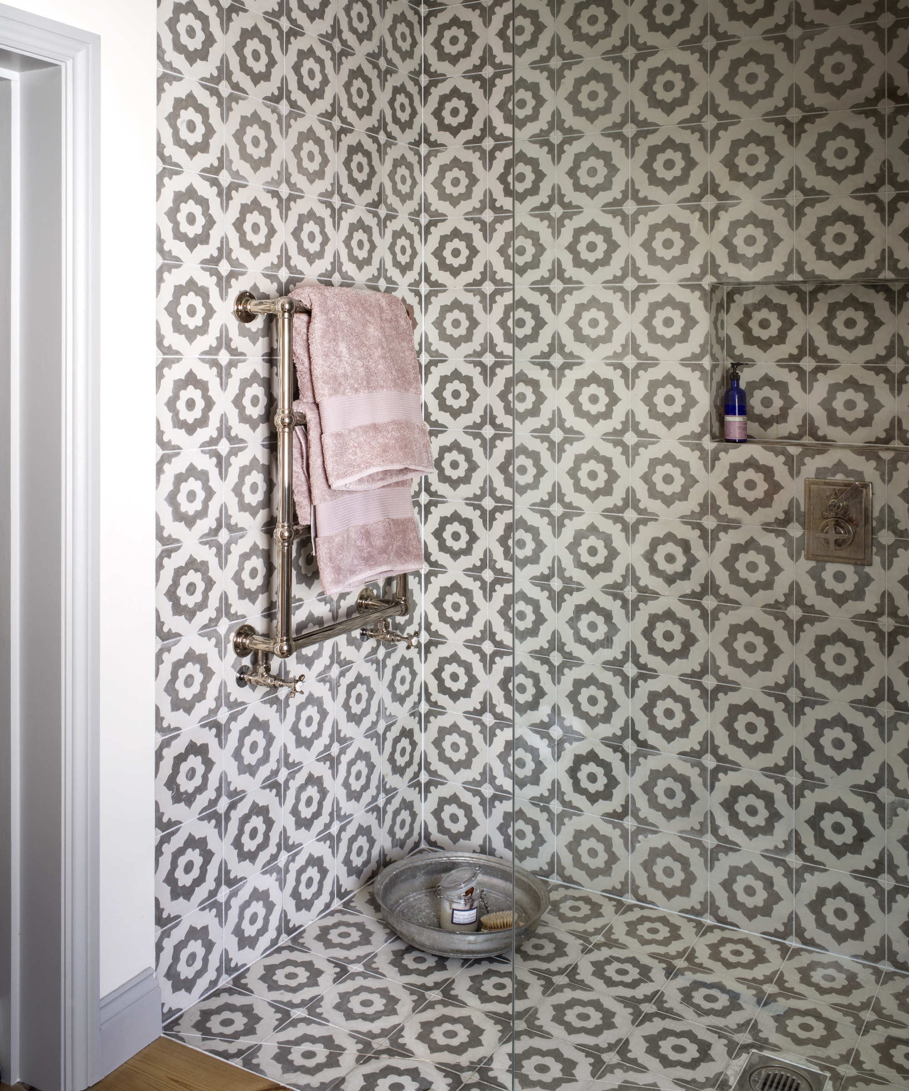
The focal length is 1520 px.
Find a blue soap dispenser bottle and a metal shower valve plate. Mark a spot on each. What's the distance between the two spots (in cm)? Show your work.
Blue soap dispenser bottle: at (735, 408), depth ≈ 362.7 cm
Metal shower valve plate: at (838, 521), depth ≈ 359.6 cm
Gap in the image plane ≈ 35.9 cm
Depth gap = 362.7 − 359.6 = 3.1 cm
Distance = √(gap in the image plane² + depth gap²) = √(35.9² + 3.1²) = 36.0 cm
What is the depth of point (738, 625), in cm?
372.1
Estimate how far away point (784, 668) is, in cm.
366.7
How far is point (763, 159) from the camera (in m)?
3.604
